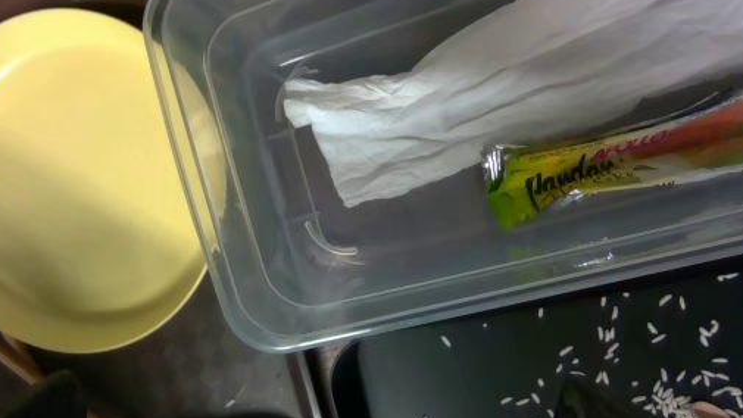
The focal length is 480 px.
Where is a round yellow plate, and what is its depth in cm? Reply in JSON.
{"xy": [58, 221], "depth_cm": 28.0}
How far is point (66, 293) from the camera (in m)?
0.28
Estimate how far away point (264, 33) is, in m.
0.25
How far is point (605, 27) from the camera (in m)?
0.21
